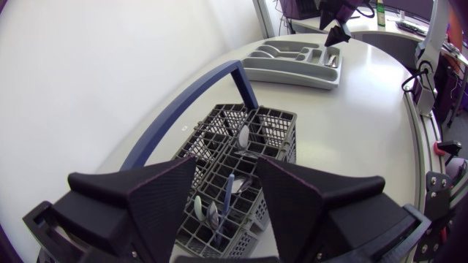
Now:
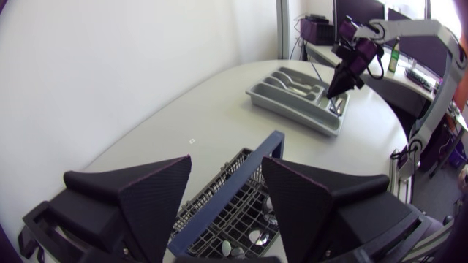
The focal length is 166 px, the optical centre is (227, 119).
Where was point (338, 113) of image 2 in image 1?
[334, 66]
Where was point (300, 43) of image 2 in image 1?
[285, 23]
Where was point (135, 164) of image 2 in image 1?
hidden
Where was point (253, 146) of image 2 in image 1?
hidden
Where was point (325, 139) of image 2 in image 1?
[325, 93]
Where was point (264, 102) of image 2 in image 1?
[254, 74]
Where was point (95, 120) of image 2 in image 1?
[91, 129]
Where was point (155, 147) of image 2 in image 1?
hidden
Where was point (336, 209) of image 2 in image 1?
on the gripper
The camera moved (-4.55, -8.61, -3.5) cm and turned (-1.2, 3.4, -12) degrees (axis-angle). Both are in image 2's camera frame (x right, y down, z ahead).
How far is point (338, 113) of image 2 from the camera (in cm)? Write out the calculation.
In image 1: (334, 66)
Lens distortion: too large to triangulate
Depth ≈ 50.7 cm
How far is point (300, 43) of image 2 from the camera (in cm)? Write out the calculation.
In image 1: (285, 23)
Lens distortion: too large to triangulate
Depth ≈ 128.3 cm
